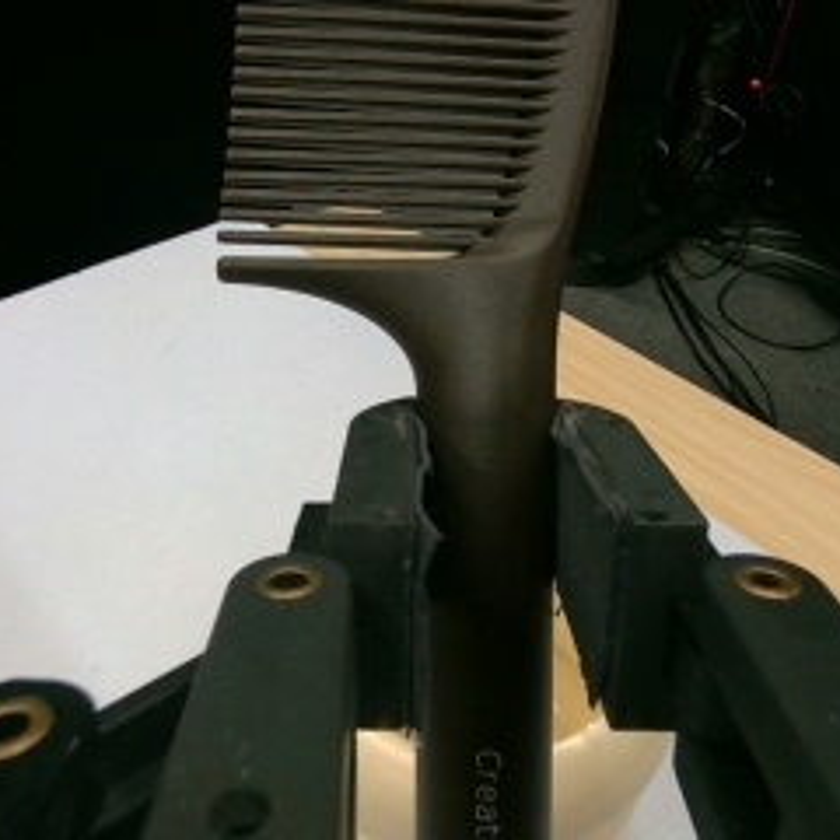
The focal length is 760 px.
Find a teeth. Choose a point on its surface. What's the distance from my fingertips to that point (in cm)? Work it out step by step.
Where the fingertips would meet: pixel (482, 463), depth: about 11.2 cm
Teeth: pixel (390, 89), depth: about 9.3 cm
Forward = object depth - fingertip depth = 9.3 - 11.2 = -1.9 cm
Right of the fingertips: about -1.3 cm
Down from the fingertips: about -4.7 cm
Distance = sqrt(forward^2 + right^2 + down^2) = sqrt((-1.9)^2 + (-1.3)^2 + (-4.7)^2) = 5.2 cm
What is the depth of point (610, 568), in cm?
7.5
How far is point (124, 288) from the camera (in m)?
0.45
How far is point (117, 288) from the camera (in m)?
0.45
